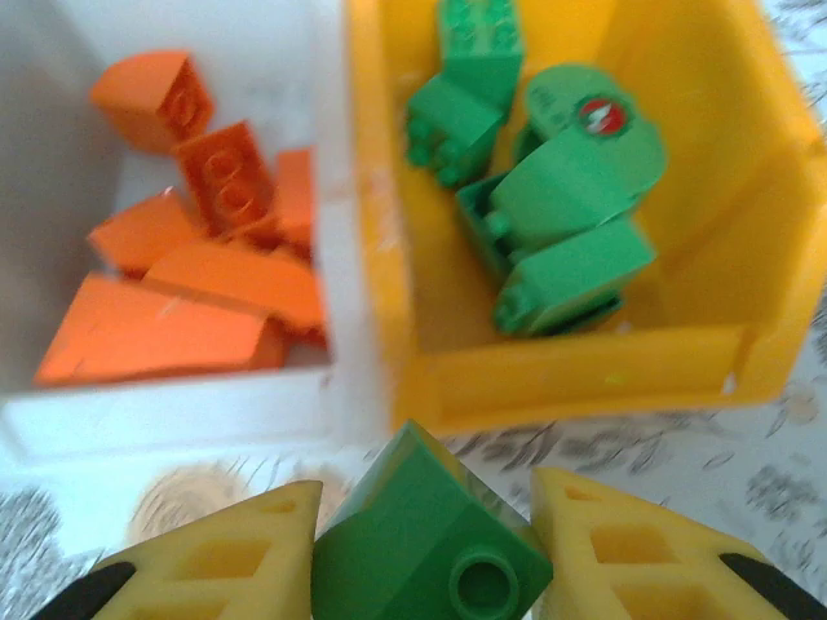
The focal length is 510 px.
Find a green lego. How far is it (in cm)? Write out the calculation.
Pixel: (452, 128)
Opposite edges: (408, 108), (489, 159)
Span in pixels = √((489 − 408)² + (159 − 108)²) = 96 px
Actual span ≈ 3.7 cm
Distance = focal length × actual span ÷ span in pixels = 510 × 3.7 ÷ 96 = 19.7 cm
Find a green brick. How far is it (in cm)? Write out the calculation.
Pixel: (481, 38)
Opposite edges: (442, 58), (523, 58)
Span in pixels = 523 − 442 = 81 px
Actual span ≈ 3.1 cm
Distance = focal length × actual span ÷ span in pixels = 510 × 3.1 ÷ 81 = 19.5 cm
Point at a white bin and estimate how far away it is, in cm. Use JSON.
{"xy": [272, 63], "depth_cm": 21.4}
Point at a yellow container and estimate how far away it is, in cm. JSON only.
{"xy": [707, 332], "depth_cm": 14.4}
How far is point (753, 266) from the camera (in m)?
0.146
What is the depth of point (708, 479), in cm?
17.2
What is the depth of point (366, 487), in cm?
9.0
